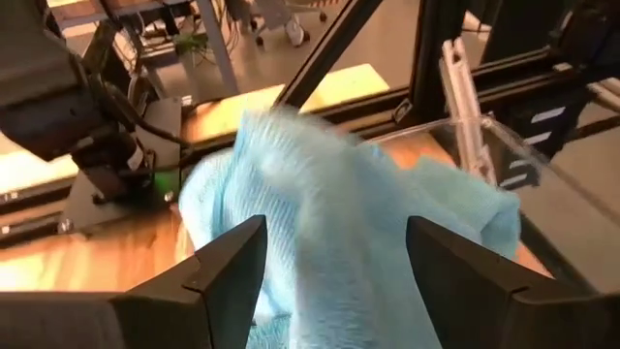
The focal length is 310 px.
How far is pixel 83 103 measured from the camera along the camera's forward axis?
253mm

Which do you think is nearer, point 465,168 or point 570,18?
point 465,168

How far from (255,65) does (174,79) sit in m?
0.556

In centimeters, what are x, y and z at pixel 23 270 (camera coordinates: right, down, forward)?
(-29.7, 9.6, 32.0)

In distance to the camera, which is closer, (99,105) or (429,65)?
(99,105)

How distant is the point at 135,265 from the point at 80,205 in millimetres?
100

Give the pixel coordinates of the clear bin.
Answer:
(504,146)

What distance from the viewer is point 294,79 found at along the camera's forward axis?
0.316 meters

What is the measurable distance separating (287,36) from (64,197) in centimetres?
240.3

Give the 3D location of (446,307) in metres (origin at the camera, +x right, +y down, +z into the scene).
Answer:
(0.035, 0.034, 0.082)

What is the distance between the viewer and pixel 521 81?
39.4 cm

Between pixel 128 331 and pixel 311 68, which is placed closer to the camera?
pixel 128 331

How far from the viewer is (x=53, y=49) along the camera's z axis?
0.236 meters

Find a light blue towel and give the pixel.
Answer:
(329,194)

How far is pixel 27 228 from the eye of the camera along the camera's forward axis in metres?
0.339

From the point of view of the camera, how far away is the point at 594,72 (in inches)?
15.86

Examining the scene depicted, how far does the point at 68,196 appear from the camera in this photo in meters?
0.374

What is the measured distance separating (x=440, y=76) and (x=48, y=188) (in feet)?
1.554

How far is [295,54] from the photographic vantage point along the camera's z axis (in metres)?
2.265
